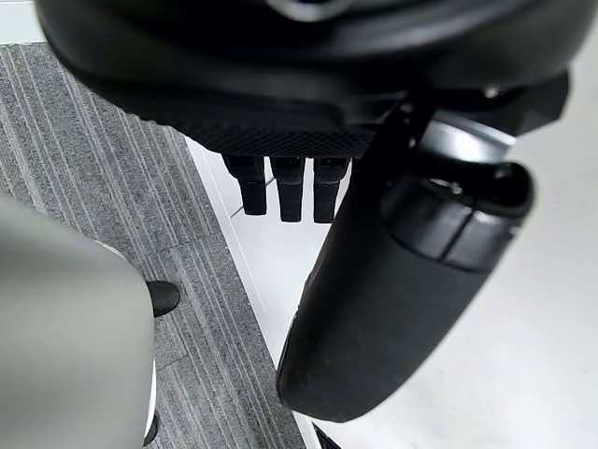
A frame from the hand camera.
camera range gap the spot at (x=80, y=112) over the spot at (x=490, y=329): 0.358 metres
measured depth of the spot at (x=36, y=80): 0.481 metres
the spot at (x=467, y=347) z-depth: 0.166 metres
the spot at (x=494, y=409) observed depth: 0.164 metres
